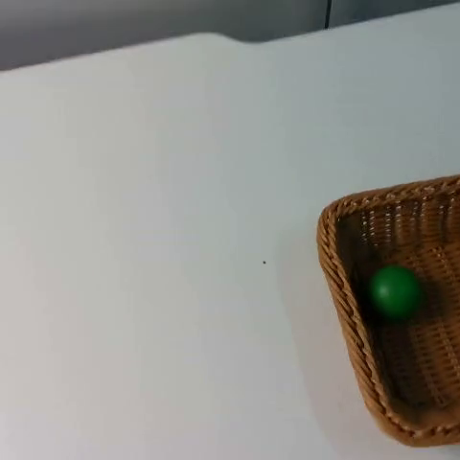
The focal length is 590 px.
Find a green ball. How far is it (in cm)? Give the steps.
Location: (395, 287)
Edges: (376, 273), (414, 311)
Apparent size = √((414 - 376)² + (311 - 273)²) = 54 px
Actual size ≈ 4.1 cm
Depth = focal length · actual size / apparent size = 590 · 4.1 / 54 = 44.8 cm
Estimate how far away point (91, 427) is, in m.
0.43
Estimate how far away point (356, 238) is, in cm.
48.1
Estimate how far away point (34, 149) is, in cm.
54.6
